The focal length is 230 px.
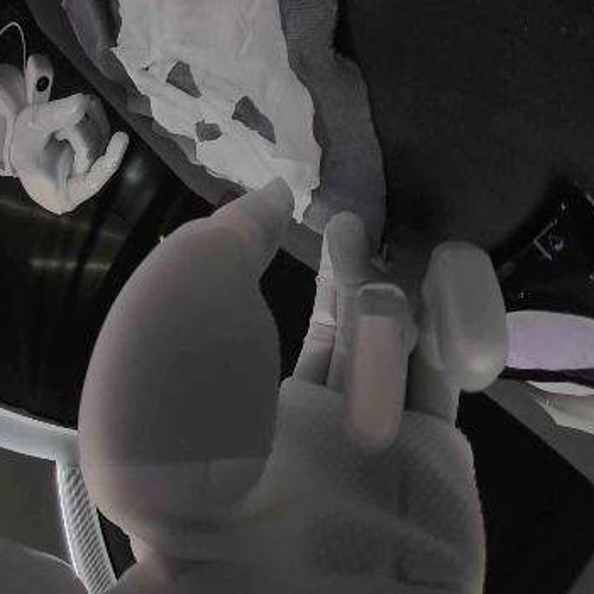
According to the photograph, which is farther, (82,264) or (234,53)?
(82,264)

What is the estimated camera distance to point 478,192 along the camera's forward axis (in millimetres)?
71

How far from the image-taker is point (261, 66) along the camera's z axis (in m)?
0.08

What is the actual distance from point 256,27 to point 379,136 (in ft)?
0.20

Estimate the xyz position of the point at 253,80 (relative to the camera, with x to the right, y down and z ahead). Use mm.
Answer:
(-20, -83, 88)

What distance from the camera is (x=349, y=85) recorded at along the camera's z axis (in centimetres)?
6.8

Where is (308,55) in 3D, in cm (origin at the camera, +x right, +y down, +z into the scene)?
(0.6, -6.9, 6.3)

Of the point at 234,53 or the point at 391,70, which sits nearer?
the point at 391,70

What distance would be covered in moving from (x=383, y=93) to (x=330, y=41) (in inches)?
0.95

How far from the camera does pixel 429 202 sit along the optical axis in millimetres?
95

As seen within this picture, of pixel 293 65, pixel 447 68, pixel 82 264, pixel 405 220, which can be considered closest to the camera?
pixel 447 68

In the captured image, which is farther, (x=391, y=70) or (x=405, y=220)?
(x=405, y=220)

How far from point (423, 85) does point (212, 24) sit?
9.0 cm

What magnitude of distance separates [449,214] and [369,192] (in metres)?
0.04

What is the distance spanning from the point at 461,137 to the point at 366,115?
0.121 ft

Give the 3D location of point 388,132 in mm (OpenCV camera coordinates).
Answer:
(38, -52, 79)

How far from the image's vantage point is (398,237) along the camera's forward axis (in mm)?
138

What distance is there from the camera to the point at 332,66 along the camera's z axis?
0.06 m

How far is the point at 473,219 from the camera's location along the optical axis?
0.08 metres

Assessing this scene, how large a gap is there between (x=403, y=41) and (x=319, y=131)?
5.5 centimetres

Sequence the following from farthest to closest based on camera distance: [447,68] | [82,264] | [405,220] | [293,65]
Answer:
[82,264] > [405,220] > [293,65] > [447,68]

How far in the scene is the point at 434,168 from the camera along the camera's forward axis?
0.256 ft

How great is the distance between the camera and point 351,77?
0.07m
